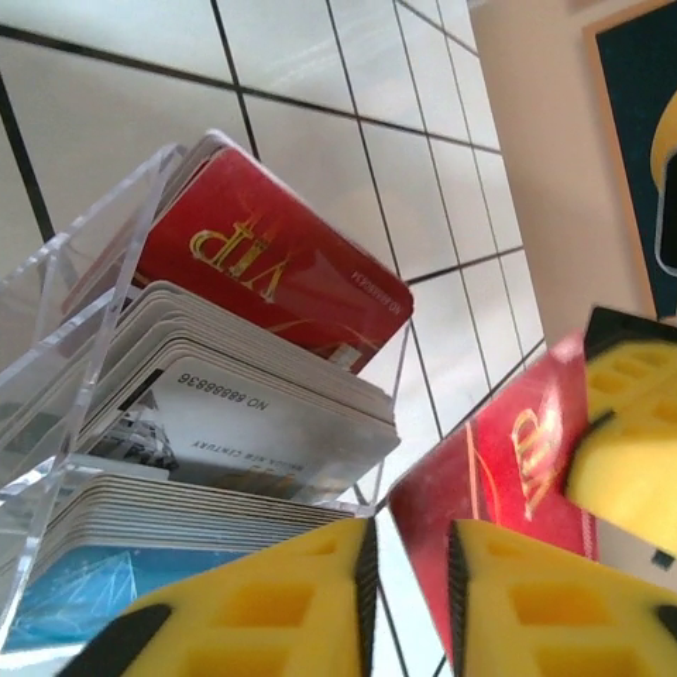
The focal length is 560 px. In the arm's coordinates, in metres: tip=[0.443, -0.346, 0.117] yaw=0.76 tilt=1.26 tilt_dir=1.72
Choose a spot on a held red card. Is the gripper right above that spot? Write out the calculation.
Held red card: at (499, 480)
Spot straight below the gripper: (398, 545)
Offset right in the image ≈ 0.014 m
Offset up in the image ≈ 0.012 m
Image right, in the arm's axes = (cos(yaw), sin(yaw)) = (cos(0.76), sin(0.76)) = (0.725, 0.689)
Image up, in the arm's axes = (-sin(yaw), cos(yaw)) = (-0.689, 0.725)
Move = offset right × image right + offset up × image up = 0.014 × (0.725, 0.689) + 0.012 × (-0.689, 0.725) = (0.002, 0.018) m
Goal = tip + move = (0.443, -0.346) + (0.002, 0.018) = (0.445, -0.328) m
Distance to move = √(0.002² + 0.018²) = 0.018 m
Lined up (within 0.02 m)? 0.018 < 0.02, so yes
